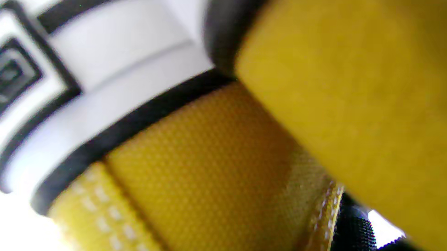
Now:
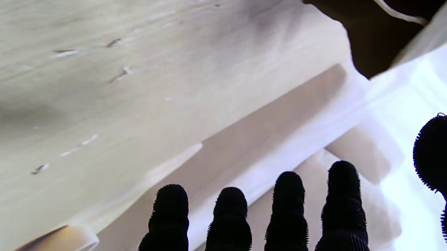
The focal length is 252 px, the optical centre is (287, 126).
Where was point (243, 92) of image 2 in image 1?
hidden
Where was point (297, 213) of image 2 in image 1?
moved
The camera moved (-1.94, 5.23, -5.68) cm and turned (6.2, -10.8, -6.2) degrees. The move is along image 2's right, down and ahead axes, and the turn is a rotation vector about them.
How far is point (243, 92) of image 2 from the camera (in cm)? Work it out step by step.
Same point in image 1: hidden, so can't triangulate
Estimated depth ≈ 38.3 cm
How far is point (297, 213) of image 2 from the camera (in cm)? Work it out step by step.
Same point in image 1: it moved, so can't triangulate
Estimated depth ≈ 12.4 cm
